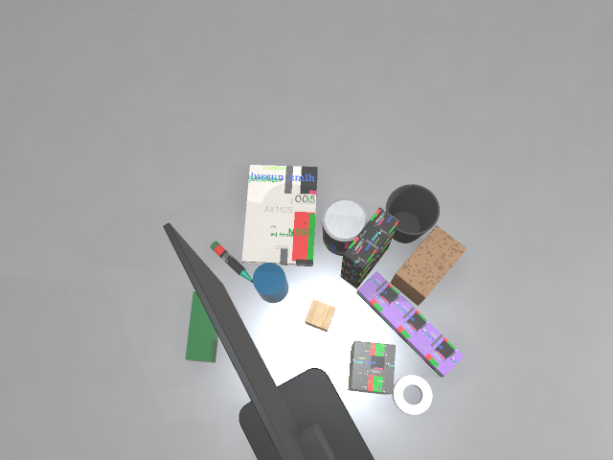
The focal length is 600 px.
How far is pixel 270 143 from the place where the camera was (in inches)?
45.49

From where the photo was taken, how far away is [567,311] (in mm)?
1053

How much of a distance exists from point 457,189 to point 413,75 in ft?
0.805

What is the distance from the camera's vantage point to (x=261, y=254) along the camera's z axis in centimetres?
107.9

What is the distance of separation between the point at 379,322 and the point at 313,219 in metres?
0.215

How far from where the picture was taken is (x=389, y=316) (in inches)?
40.24

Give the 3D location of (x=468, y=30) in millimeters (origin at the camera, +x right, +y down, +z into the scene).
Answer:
(319, -393, 1207)

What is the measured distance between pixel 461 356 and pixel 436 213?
0.238m

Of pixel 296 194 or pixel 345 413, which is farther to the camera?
pixel 296 194

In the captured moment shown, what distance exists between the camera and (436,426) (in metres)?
1.008

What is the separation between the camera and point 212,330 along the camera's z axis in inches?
40.39

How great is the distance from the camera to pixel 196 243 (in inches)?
43.51

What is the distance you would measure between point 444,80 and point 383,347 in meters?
0.553

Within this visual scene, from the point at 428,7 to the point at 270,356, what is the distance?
2.482ft

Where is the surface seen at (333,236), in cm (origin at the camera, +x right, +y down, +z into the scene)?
(4.4, 1.0, 98.9)

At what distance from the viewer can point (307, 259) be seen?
1.074 metres

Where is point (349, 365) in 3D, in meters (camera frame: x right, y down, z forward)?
(0.073, 0.233, 1.038)

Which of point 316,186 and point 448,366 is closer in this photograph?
point 448,366

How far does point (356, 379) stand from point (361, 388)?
0.015m

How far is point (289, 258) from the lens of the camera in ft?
3.527

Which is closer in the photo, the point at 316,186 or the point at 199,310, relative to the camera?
the point at 199,310
